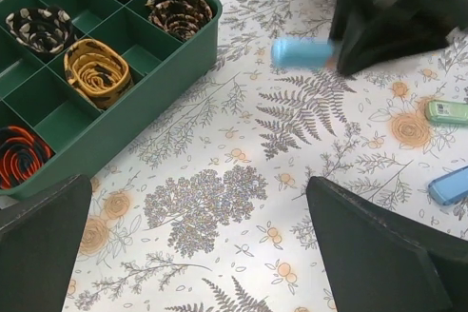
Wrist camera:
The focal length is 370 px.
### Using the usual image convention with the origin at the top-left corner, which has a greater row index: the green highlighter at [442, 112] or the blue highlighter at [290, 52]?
the green highlighter

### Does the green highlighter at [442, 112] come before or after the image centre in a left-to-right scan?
after

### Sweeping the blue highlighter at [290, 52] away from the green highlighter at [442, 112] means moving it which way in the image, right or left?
left

